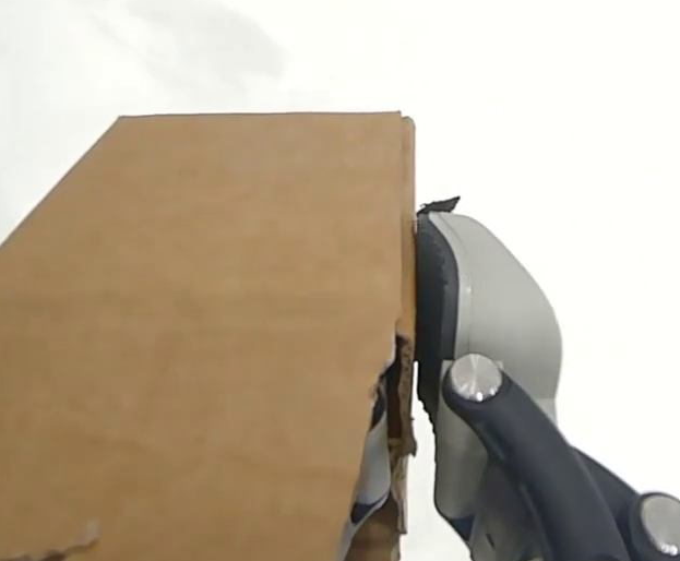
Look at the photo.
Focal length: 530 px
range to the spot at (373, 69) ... 294 mm
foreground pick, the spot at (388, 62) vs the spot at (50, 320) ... the spot at (50, 320)
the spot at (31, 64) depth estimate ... 289 mm
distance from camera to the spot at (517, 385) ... 75 mm
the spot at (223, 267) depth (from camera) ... 93 mm
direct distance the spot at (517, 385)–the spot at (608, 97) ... 289 mm
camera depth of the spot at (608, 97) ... 297 mm
